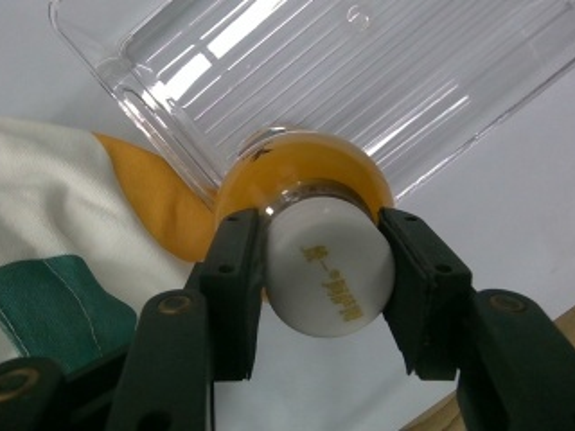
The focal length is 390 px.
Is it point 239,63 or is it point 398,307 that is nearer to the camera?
point 398,307

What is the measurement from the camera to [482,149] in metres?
0.261

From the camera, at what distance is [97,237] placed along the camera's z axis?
0.158 m

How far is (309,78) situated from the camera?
9.35 inches

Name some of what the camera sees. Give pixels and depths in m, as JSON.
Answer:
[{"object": "orange bottle", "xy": [304, 176], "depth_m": 0.112}, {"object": "tray", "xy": [169, 54], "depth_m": 0.225}, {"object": "white cap", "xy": [329, 277], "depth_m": 0.088}]

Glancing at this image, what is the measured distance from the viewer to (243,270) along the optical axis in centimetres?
7.5

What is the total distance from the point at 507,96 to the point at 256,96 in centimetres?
16.3

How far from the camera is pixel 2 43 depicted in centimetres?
21.5

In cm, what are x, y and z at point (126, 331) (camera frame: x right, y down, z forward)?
(-6.6, 4.8, 15.8)

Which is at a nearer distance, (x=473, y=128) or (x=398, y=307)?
(x=398, y=307)

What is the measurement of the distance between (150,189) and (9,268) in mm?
69

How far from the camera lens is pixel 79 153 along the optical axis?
161 millimetres

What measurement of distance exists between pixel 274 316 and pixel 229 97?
15.1cm

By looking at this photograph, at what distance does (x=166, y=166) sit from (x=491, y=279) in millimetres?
240

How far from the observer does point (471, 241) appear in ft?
0.906

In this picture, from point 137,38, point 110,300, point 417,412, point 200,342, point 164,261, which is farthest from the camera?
point 417,412

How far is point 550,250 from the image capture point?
28.5 centimetres

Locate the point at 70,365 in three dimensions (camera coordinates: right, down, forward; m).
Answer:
(-0.073, 0.051, 0.129)
